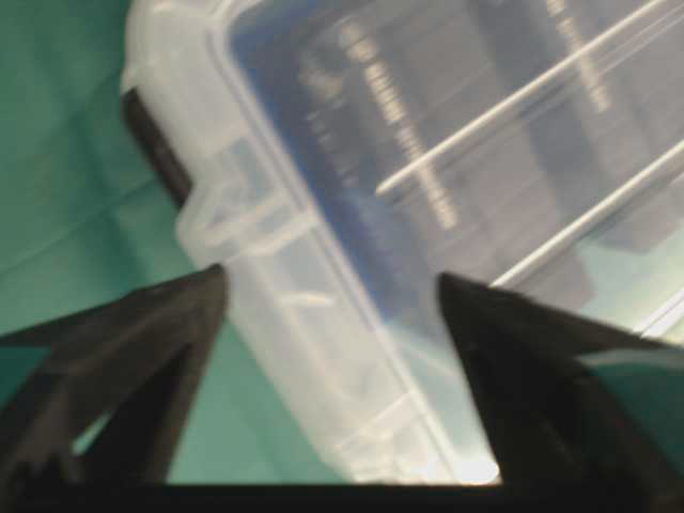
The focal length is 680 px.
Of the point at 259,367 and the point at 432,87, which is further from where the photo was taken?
the point at 259,367

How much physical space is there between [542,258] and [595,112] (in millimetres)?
60

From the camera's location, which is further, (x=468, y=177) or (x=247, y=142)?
(x=468, y=177)

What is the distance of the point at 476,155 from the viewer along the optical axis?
0.250 meters

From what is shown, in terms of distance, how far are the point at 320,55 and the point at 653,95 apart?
13.9 centimetres

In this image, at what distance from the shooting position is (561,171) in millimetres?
263

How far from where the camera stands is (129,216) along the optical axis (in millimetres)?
313

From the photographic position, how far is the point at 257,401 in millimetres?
349

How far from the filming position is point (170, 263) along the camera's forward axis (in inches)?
12.69

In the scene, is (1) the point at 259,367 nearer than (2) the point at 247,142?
No

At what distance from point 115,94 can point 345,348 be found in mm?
182

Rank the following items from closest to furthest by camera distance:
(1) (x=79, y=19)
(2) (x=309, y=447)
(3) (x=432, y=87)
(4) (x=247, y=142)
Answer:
(4) (x=247, y=142), (3) (x=432, y=87), (1) (x=79, y=19), (2) (x=309, y=447)

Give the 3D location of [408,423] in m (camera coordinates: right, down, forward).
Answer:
(0.023, 0.050, 0.199)

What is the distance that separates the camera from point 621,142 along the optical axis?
0.886ft

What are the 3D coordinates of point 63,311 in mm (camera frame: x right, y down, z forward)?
(-120, 27, 306)

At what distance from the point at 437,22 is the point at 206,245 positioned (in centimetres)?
12.2

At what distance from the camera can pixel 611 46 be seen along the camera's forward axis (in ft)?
0.864

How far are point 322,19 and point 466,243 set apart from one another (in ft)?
0.314

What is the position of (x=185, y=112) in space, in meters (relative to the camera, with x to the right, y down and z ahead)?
(-0.036, -0.035, 0.170)

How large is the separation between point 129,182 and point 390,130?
0.134 meters

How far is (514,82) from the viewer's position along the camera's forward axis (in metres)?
0.252

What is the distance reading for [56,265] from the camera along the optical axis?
0.303 meters

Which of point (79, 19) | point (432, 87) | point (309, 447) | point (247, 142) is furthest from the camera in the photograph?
point (309, 447)
